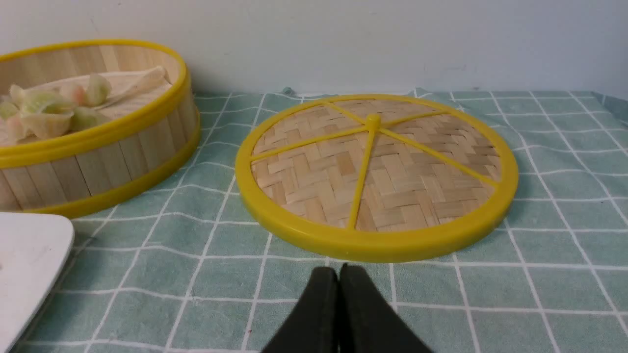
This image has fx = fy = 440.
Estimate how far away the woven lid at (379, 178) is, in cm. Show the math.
Physical span ~ 23.9 cm
Edges: (236, 178), (518, 178)
Span in the image = 518 - 236 = 282 px
Depth = focal length * physical span / span in the image = 440 * 23.9 / 282 = 37.3 cm
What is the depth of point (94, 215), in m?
0.382
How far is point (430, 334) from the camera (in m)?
0.275
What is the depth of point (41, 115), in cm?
41.1
